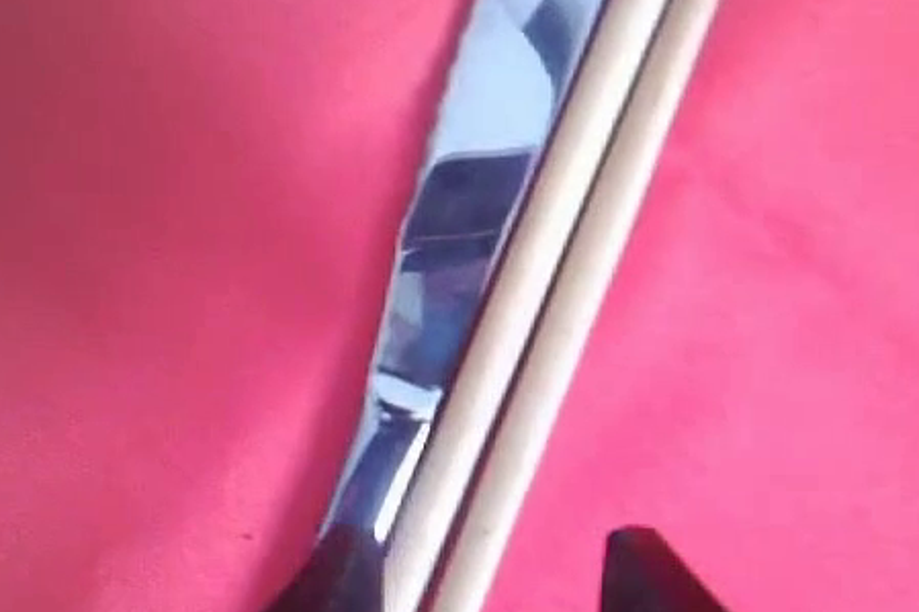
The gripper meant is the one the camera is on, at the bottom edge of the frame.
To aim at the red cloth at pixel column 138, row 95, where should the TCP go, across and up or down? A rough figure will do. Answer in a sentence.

Slide 51mm to the left and 53mm up.

